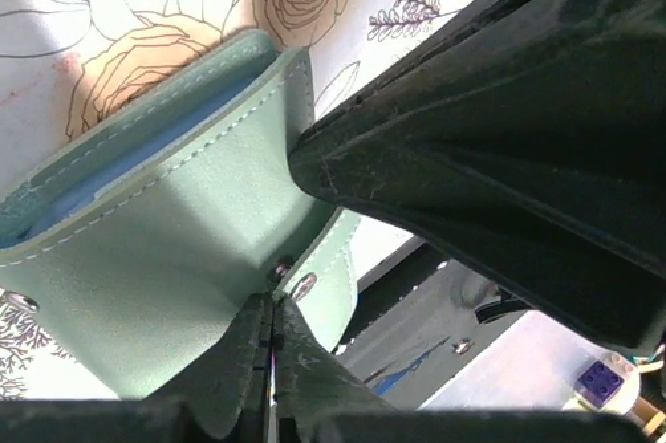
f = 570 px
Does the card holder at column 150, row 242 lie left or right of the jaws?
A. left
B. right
A
